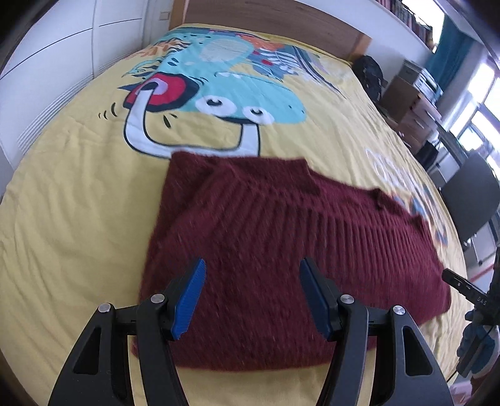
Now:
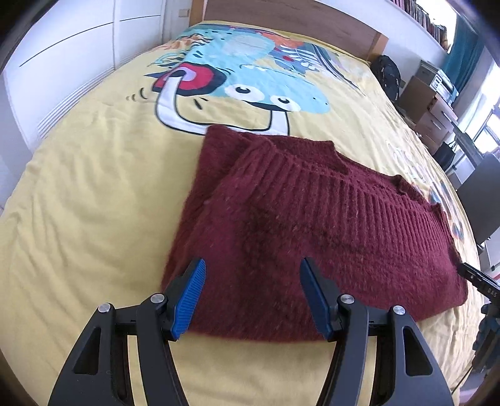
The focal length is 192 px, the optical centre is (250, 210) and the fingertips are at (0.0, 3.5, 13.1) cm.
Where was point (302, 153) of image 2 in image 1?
[271, 175]
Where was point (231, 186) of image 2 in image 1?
[190, 225]
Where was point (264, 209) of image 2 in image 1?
[226, 246]
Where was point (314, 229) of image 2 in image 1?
[279, 265]
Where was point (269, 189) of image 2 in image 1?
[232, 223]
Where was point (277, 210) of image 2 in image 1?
[239, 248]
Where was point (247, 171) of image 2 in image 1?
[206, 206]
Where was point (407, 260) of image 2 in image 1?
[381, 283]
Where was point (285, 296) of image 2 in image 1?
[250, 334]
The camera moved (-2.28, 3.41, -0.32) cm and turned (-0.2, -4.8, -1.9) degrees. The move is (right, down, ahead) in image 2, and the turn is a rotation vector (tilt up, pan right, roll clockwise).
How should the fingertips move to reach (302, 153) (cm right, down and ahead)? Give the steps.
Same point in image 1: (271, 175)
Lens distortion: too large to triangulate
Depth by eye: about 24.3 cm
Right of the camera: about 7.0 cm
Down from the camera: about -7.6 cm
From the fingertips = (right, down, depth) - fingertips = (7.0, -7.6, 24.3) - (0.0, 3.5, 13.1) = (7.0, -11.1, 11.2) cm
If I closed now, would that point be between the fingertips? no
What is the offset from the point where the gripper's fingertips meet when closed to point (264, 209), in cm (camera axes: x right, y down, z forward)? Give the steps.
Same point in image 1: (226, 246)
Lens distortion: small
Without the rotation = (226, 246) rotated by (0.2, 4.8, 1.9) degrees = (241, 245)
Parallax in y = 245 - 209 = 36 px
Pixels from centre = 245 - 210 = 35 px
Depth = (focal length * move down - pixels from centre * move ahead) / parallax = (192 * 3.41 - 35 * (-0.32)) / 36 = (654.72 - (-11.2)) / 36 = 665.92 / 36 = 18.5 cm
Right of the camera = (x - centre x) * depth / focal length = (264 - 250) * 18.5 / 192 = 1.3 cm
Down from the camera = (y - centre y) * depth / focal length = (209 - 210) * 18.5 / 192 = -0.1 cm
From the fingertips = (right, down, depth) - fingertips = (1.3, -0.1, 18.5) - (0.0, 3.5, 13.1) = (1.3, -3.6, 5.4) cm
If I closed now, would that point be between the fingertips? no
